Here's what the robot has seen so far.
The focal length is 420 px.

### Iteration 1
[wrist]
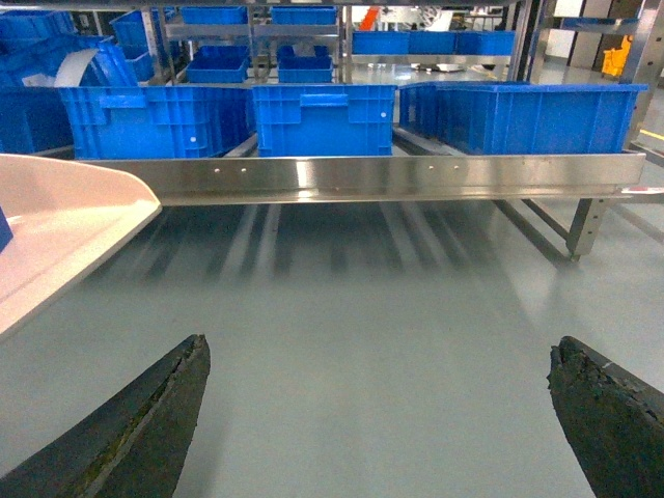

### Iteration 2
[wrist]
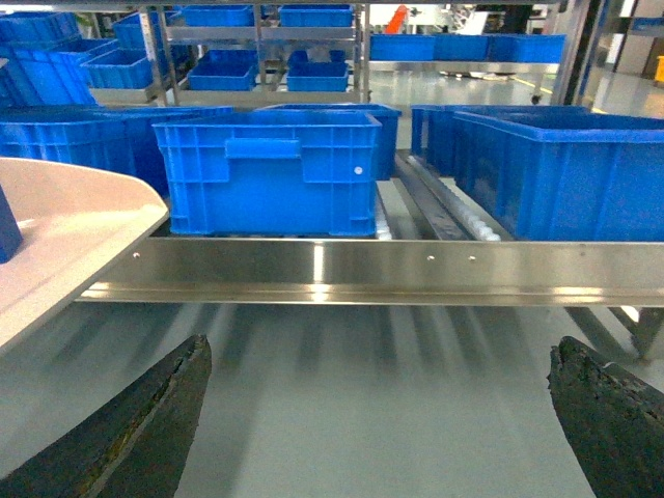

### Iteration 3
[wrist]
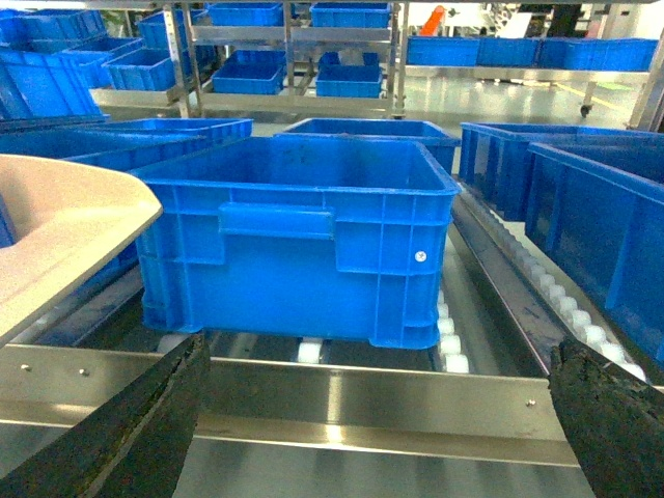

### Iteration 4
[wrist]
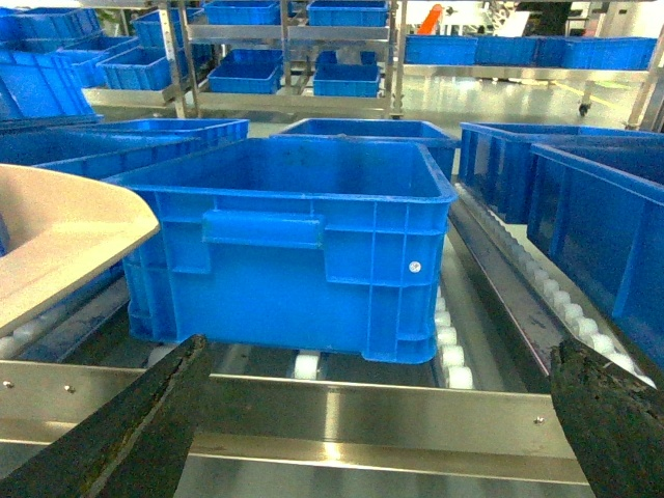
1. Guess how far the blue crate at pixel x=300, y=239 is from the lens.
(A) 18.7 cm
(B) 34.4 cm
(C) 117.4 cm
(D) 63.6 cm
(B) 34.4 cm
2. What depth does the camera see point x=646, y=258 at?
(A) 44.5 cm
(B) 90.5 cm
(A) 44.5 cm
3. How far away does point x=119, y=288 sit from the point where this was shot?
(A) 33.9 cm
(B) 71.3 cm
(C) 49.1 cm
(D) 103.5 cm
(C) 49.1 cm
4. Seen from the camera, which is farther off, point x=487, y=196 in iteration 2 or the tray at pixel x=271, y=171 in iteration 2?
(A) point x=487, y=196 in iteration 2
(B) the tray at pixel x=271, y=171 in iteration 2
(A) point x=487, y=196 in iteration 2
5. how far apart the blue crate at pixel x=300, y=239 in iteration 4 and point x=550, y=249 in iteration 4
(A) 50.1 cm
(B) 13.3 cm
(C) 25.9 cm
(A) 50.1 cm
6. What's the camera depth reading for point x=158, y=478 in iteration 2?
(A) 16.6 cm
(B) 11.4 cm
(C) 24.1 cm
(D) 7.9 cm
(D) 7.9 cm
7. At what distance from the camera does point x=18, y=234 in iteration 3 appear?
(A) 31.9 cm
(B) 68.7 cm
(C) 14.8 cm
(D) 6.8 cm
(A) 31.9 cm
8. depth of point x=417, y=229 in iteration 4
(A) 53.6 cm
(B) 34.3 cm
(B) 34.3 cm
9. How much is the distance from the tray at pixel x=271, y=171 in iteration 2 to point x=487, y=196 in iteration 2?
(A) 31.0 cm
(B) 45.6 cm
(B) 45.6 cm
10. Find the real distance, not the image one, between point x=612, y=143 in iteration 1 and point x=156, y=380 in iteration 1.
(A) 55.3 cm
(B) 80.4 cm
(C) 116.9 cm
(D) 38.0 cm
(C) 116.9 cm
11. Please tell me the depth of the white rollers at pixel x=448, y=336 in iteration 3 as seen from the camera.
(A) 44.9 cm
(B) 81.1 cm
(A) 44.9 cm
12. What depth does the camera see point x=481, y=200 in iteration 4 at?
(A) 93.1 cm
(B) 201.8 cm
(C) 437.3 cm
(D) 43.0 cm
(A) 93.1 cm
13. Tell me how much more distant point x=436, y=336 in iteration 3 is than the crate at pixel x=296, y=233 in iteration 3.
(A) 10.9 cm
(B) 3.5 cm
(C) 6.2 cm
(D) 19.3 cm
(C) 6.2 cm
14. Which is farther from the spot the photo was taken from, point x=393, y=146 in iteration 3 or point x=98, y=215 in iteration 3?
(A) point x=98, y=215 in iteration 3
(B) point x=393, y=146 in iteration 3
(B) point x=393, y=146 in iteration 3
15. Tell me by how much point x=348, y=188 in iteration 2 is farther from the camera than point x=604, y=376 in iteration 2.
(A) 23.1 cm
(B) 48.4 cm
(B) 48.4 cm
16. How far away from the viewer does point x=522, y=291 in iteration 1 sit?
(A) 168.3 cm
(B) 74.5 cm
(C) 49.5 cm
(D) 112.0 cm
(D) 112.0 cm
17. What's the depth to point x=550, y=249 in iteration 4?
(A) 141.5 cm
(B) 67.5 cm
(B) 67.5 cm
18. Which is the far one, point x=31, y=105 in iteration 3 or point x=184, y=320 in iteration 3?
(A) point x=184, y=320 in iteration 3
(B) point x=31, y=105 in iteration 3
(B) point x=31, y=105 in iteration 3
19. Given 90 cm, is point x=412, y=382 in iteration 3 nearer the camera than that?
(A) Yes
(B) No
(A) Yes
